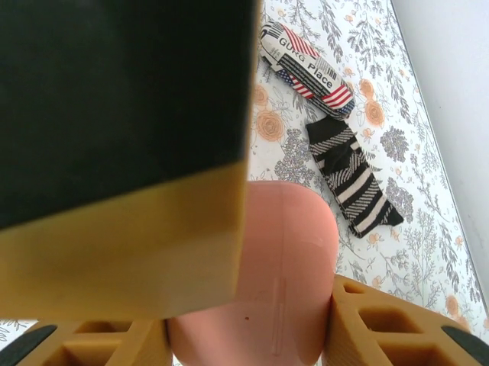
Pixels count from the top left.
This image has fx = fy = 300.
What depth direction, closer to the camera or farther from it, takes the salmon-pink charging case at column 273, row 323 to the striped sock?
farther
vertically in the picture, does the striped sock go down or up to reach the salmon-pink charging case at column 273, row 323?
down
